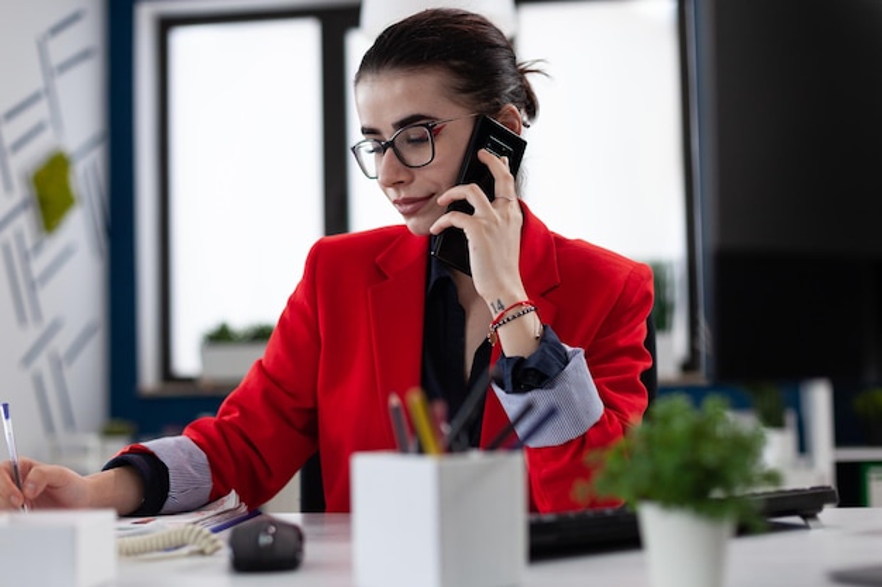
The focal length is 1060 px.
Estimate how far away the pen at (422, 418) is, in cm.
70.4
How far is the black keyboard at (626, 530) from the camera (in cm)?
93.2
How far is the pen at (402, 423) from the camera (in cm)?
74.2
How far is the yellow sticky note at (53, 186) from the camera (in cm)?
386.5
